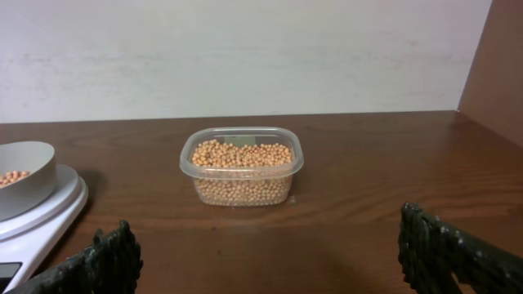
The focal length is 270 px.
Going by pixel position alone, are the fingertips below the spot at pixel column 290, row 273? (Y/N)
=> N
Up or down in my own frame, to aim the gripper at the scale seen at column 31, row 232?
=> down
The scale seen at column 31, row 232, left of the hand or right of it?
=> left
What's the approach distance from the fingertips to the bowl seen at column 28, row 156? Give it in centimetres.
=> 24.9 centimetres
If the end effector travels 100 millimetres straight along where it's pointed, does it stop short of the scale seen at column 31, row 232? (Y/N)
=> Y
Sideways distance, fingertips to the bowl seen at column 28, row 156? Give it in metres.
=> 0.321 metres left
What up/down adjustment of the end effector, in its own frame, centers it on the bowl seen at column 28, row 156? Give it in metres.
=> 0.093 metres down
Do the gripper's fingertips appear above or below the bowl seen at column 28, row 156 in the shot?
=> below
